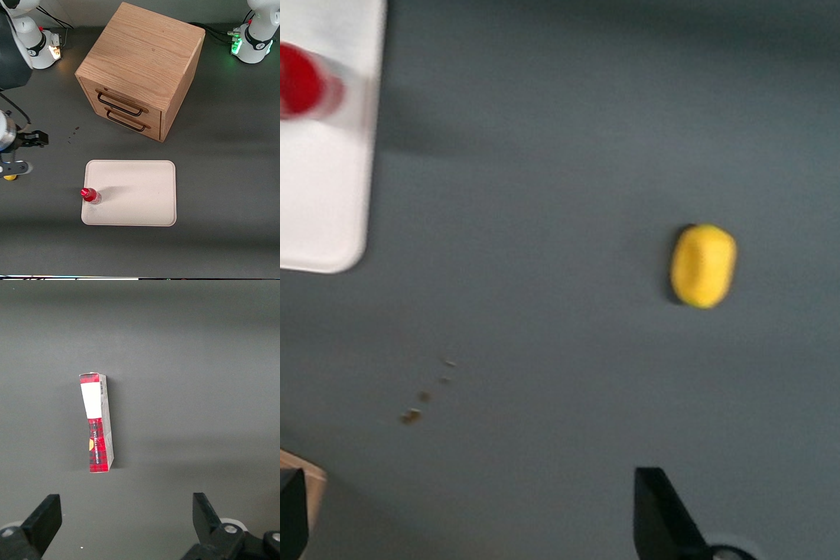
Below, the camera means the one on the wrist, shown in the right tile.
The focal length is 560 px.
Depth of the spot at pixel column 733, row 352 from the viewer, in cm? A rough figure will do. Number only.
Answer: 62
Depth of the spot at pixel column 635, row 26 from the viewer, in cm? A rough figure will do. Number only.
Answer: 50
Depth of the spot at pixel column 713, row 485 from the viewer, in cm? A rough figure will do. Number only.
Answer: 67
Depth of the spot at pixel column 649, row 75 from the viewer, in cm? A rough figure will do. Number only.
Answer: 52
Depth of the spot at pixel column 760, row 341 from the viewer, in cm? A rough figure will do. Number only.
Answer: 63
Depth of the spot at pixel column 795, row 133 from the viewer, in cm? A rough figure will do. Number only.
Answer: 56
